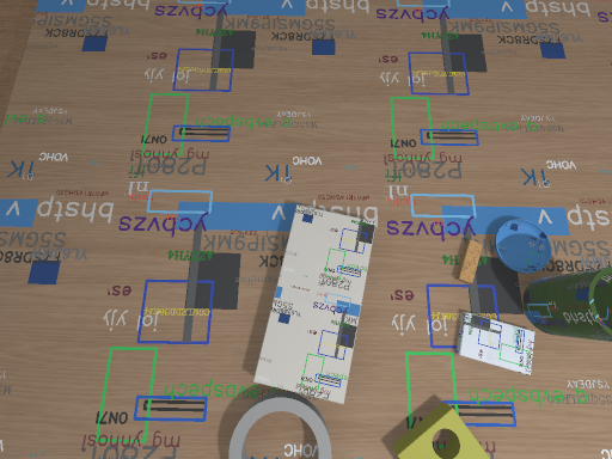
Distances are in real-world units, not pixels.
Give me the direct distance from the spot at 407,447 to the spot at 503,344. ~15.3 centimeters
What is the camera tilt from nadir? ~15 degrees
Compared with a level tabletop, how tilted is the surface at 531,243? ~1 degree
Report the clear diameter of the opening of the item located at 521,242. ~6.3 centimeters
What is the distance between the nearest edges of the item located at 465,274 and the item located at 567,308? ~6.3 centimeters
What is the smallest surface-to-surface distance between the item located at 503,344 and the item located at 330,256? ~11.7 centimeters
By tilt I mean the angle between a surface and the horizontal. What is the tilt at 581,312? ~89 degrees
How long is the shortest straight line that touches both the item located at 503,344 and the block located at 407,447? ~5.2 centimeters
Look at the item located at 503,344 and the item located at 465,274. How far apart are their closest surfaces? ~3.4 centimeters
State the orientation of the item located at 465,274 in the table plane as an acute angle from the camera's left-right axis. ~68 degrees
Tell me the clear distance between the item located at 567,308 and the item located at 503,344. ~0.8 centimeters
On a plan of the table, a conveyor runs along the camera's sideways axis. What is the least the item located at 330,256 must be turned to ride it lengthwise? ~77 degrees
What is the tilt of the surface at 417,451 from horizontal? ~0 degrees
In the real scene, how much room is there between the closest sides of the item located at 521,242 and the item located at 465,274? ~1.3 centimeters
